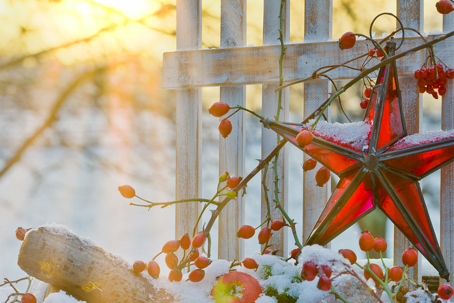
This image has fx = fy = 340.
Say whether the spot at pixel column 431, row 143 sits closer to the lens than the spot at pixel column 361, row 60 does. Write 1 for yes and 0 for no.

1

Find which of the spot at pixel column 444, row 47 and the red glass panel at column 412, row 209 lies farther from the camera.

The spot at pixel column 444, row 47

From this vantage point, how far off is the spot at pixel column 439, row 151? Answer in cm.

32.3 centimeters

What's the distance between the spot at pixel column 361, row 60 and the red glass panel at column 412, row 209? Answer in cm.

23.0 centimeters

